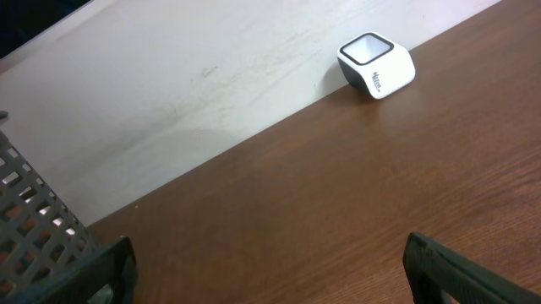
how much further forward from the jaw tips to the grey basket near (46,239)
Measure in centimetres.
Roughly 16.7 cm

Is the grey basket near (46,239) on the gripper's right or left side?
Left

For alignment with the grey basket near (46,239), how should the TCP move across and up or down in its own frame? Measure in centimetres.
Left by 26.1 cm, down by 15.7 cm

